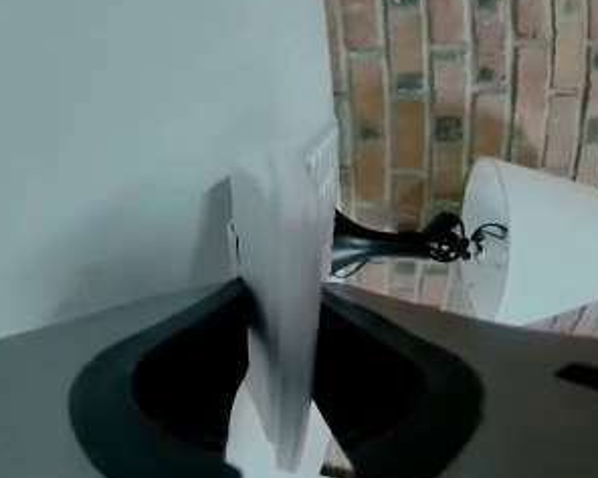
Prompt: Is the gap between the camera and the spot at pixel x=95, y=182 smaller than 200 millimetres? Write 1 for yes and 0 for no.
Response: 1

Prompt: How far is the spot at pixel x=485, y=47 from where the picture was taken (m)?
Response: 0.317 metres

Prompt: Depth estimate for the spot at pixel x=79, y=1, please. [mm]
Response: 58 millimetres

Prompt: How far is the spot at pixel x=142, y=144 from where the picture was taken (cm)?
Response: 9.9 centimetres

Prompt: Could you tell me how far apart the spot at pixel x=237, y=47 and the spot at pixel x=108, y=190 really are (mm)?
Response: 118 millimetres

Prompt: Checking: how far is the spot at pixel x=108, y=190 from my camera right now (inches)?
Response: 3.5 inches

